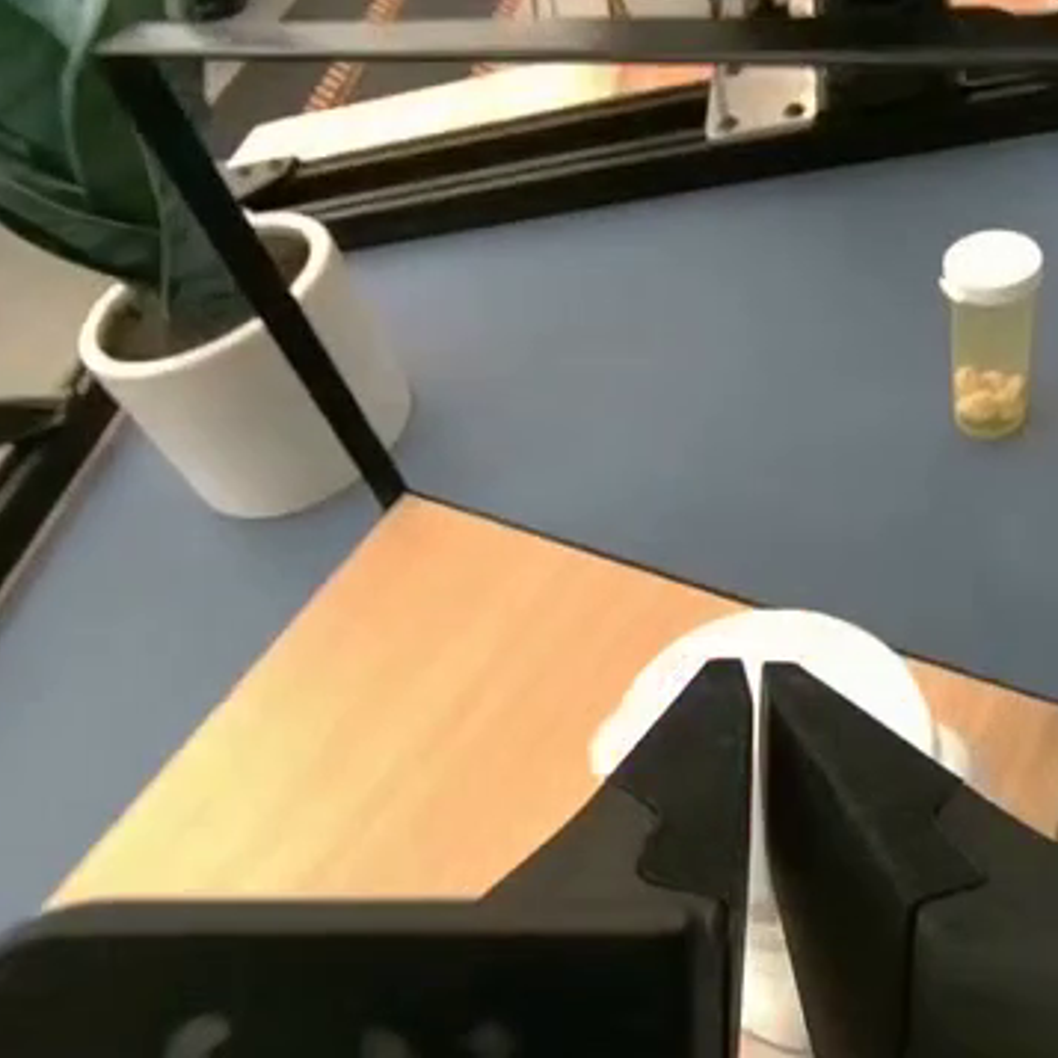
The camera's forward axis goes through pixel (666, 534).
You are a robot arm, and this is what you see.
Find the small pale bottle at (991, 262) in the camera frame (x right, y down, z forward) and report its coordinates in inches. (3.6, -3.0, 10.6)
